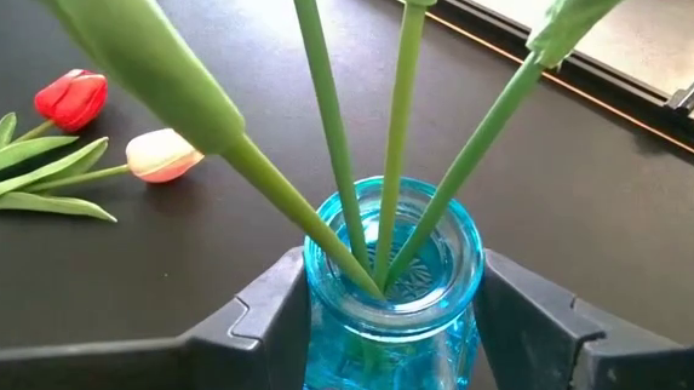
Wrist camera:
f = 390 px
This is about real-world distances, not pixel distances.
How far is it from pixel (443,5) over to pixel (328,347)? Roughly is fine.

~38cm

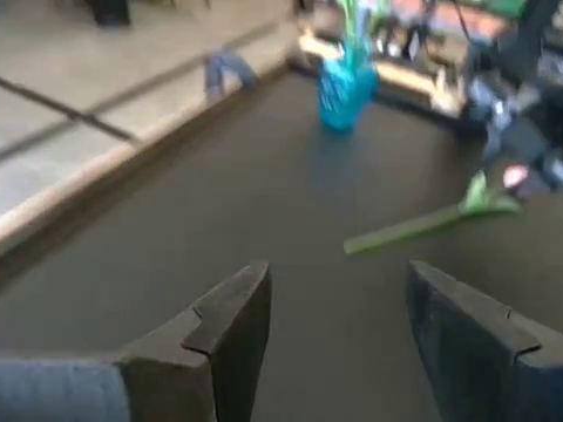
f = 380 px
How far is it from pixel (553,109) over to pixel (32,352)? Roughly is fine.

~47cm

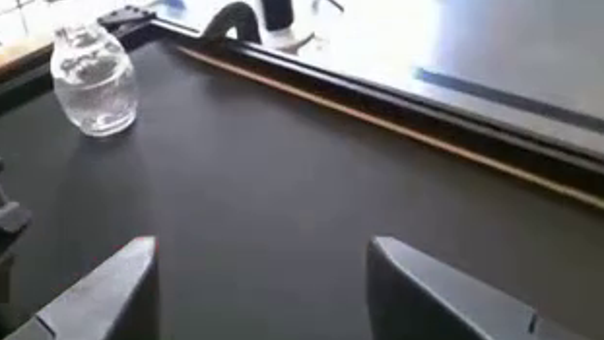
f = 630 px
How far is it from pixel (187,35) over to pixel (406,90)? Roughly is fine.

~28cm

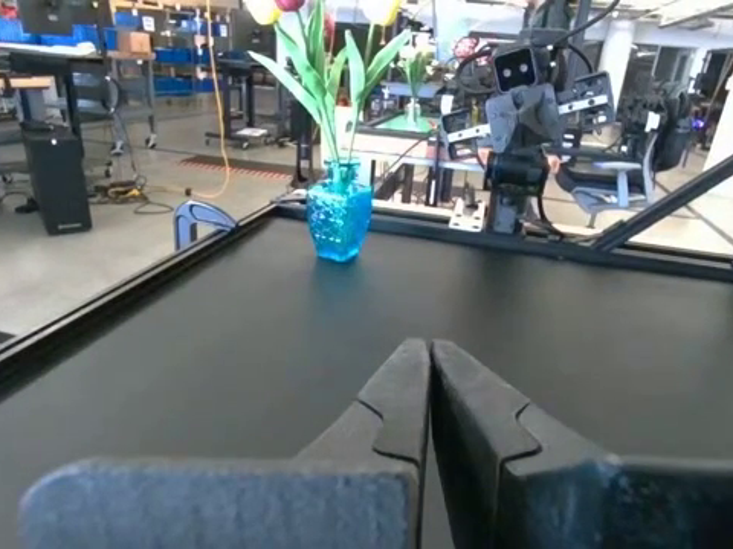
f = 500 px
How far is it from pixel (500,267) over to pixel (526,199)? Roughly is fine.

~13cm

